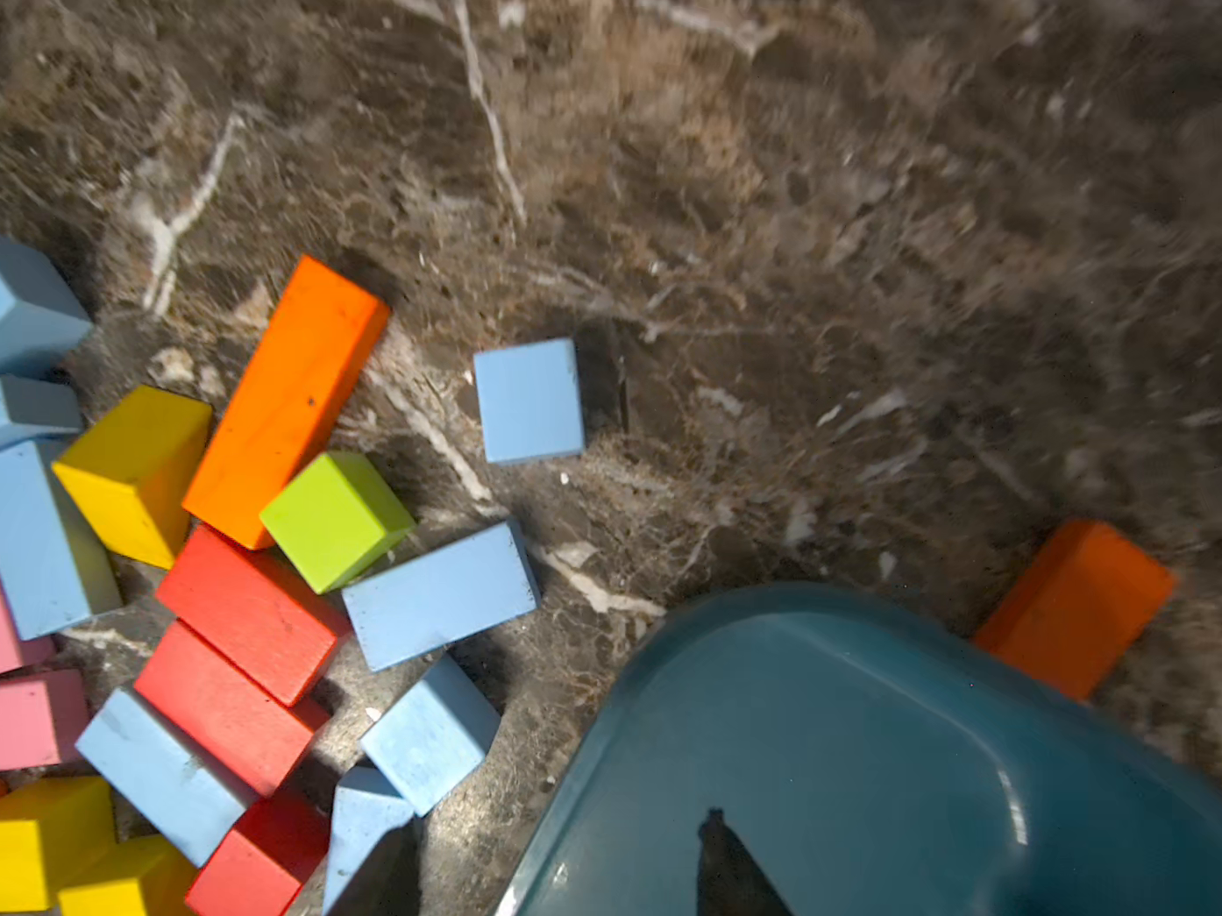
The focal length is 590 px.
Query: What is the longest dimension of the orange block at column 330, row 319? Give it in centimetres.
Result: Approximately 9 centimetres.
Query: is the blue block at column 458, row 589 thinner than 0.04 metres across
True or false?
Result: True.
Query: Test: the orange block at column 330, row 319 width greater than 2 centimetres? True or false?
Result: True.
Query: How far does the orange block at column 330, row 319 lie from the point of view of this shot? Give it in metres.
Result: Approximately 0.19 metres.
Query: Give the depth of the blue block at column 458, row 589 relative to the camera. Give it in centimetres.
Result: Approximately 19 centimetres.
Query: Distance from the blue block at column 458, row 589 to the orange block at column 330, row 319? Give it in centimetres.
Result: Approximately 9 centimetres.
